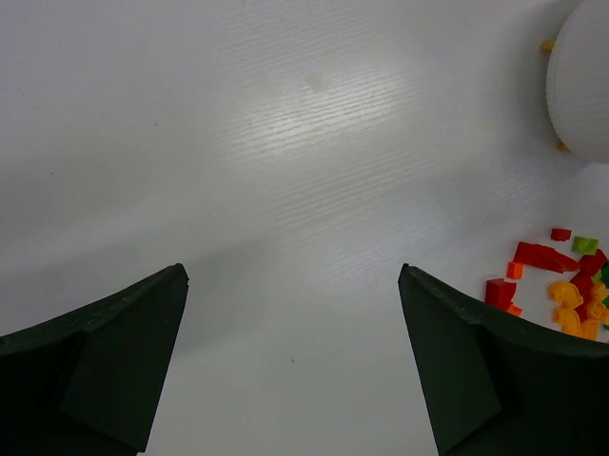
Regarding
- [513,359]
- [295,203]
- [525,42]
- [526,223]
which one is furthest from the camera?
[526,223]

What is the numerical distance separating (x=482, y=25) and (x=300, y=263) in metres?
0.234

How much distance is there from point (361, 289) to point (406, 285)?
0.153 m

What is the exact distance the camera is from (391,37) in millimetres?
266

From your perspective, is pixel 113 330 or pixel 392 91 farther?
pixel 392 91

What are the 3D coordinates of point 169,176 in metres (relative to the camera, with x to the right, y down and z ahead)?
(-0.087, -0.033, 0.234)

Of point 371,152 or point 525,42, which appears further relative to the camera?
point 525,42

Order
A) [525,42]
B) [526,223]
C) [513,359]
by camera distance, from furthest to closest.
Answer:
[526,223]
[525,42]
[513,359]

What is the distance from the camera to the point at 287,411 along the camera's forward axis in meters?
0.291

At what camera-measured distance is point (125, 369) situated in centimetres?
10.0

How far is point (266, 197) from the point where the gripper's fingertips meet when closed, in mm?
116

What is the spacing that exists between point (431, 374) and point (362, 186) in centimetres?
18.0

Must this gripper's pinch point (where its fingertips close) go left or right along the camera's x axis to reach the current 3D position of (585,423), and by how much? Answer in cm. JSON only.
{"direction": "right", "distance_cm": 4.9}

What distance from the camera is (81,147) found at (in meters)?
0.216

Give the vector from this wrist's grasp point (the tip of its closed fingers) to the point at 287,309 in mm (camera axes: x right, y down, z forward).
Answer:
(-8, 42, 127)

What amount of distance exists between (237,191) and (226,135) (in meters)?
0.037

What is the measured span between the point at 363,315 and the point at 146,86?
0.223 m

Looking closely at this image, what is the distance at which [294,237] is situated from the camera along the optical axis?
0.880ft

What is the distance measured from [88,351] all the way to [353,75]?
23.8 cm

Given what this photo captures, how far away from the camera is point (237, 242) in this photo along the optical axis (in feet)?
0.838

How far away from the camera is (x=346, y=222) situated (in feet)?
0.917

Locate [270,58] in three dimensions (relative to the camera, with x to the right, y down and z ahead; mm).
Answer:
(-24, -110, 242)

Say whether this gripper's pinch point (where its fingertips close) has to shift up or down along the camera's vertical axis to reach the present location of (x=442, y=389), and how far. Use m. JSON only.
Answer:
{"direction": "down", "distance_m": 0.028}

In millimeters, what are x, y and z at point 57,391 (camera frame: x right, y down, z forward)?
(-50, 33, 73)

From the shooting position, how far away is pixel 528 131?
321mm

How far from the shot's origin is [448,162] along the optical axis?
30.0cm

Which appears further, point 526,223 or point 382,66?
point 526,223
